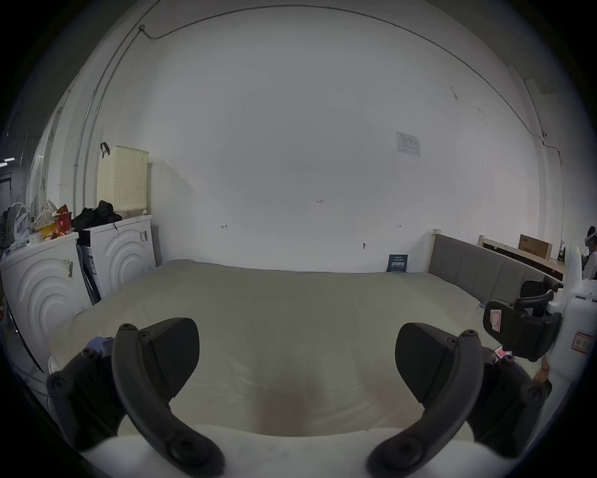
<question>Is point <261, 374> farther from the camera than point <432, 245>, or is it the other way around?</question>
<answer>point <432, 245></answer>
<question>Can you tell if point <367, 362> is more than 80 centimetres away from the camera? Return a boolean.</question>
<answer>false</answer>
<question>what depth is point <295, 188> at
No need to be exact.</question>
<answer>110 centimetres</answer>
